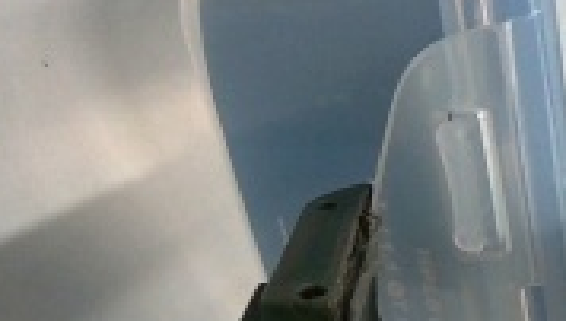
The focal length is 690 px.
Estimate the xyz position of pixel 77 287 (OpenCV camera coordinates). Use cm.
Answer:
(-3.8, 2.5, 14.0)

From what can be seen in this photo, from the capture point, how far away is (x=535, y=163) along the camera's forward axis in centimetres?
8.6

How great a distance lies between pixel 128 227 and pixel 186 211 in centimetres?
1.4

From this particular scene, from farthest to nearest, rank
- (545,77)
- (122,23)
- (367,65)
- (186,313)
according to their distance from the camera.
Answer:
(122,23) → (186,313) → (367,65) → (545,77)

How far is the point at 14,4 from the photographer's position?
159mm

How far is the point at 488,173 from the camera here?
89 millimetres

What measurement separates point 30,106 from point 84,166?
0.050ft

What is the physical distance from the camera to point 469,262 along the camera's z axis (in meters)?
0.095

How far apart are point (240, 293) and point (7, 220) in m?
0.049

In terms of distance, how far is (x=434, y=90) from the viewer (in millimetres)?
92

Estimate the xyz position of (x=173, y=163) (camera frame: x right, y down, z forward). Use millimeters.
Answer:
(-24, 1, 165)

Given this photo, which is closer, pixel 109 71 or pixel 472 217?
pixel 472 217

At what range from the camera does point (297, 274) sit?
0.264 feet

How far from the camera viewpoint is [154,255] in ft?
0.499

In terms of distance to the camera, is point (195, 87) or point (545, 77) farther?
point (195, 87)

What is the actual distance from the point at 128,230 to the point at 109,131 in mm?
22

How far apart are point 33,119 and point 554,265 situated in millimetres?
107

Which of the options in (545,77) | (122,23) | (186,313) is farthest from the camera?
(122,23)

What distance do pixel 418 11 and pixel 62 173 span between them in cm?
8.4

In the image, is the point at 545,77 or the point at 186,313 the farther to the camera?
the point at 186,313

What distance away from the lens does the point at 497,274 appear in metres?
0.092

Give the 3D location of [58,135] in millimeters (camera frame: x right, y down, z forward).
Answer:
(-44, -5, 152)

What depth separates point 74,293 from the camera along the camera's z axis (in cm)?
13.9
